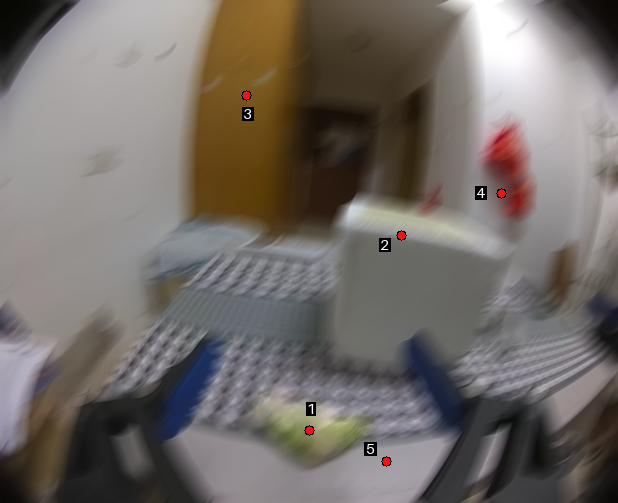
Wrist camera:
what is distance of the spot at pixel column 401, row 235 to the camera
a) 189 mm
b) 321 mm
a
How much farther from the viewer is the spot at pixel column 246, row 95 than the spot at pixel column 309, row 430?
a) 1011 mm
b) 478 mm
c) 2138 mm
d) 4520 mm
a
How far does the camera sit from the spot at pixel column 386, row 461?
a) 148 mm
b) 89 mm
a
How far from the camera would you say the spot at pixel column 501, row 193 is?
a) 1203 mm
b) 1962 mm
a
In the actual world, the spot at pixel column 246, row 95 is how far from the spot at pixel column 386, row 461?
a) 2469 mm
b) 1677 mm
b
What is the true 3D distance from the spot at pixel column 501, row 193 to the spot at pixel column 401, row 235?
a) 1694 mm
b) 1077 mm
a
